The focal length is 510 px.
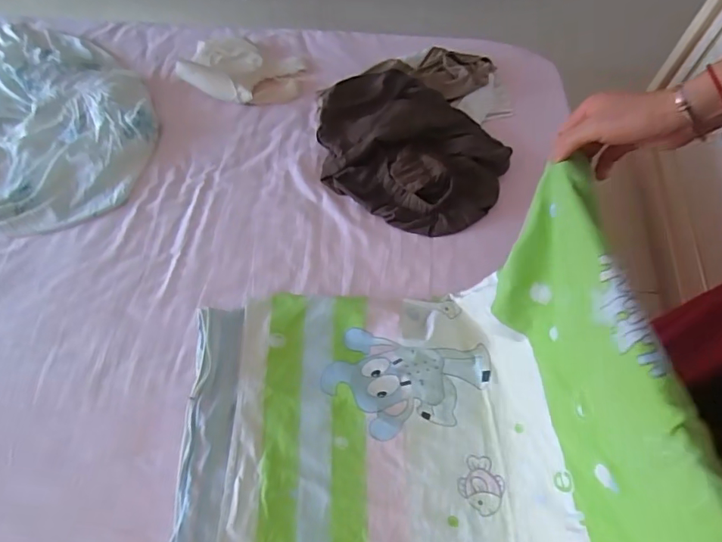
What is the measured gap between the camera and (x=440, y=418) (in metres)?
0.747

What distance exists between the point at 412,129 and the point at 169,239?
0.474 metres

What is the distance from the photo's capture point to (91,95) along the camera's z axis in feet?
3.133

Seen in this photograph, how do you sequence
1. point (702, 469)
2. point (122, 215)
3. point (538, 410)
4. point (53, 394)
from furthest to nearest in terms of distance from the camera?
point (122, 215) → point (53, 394) → point (538, 410) → point (702, 469)

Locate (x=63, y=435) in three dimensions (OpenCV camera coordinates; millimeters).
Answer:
(-435, 240, 740)

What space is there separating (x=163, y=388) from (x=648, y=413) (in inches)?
25.30

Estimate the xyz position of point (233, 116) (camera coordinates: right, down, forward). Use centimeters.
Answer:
(-25.4, -30.6, 100.8)

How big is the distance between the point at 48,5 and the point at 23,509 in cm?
183.8

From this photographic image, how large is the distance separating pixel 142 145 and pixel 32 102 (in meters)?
0.246

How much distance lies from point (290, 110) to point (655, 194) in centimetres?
83.9

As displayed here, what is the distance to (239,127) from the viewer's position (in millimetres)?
1017

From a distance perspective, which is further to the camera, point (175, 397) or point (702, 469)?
point (175, 397)

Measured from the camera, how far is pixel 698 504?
0.408 meters

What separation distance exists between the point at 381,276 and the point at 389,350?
0.419 feet

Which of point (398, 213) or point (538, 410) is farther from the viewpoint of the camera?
point (398, 213)

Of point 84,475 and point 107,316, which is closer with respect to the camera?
point 84,475

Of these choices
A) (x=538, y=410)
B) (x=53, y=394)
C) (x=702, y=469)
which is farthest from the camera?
(x=53, y=394)

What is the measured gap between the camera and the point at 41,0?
1819 millimetres

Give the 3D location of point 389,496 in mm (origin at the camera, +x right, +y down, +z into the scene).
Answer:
(39, 311, 699)

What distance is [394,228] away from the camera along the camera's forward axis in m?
0.883

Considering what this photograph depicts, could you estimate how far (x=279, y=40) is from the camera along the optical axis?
108.8cm

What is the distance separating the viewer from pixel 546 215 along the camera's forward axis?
576 millimetres

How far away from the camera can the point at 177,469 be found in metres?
0.736
